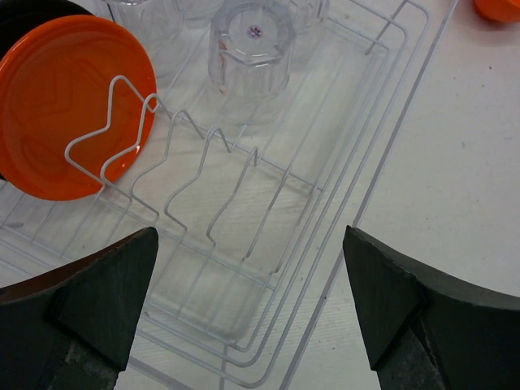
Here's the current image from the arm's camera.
Does the orange-red plate at (x=64, y=113) lie to the left of the claw here? Yes or no? Yes.
Would a 0.2 m advance of the gripper leave its fingertips short of the spot where they're even with the orange-red plate at (x=64, y=113)? Yes or no? No.
How should the orange-red plate at (x=64, y=113) be displaced, using the camera's left/right, up/down and forward/back directions, so that it sits where the black plate at (x=32, y=12) is? I need it in metres. Use signs: + is right and up and forward. -0.001, 0.061, -0.032
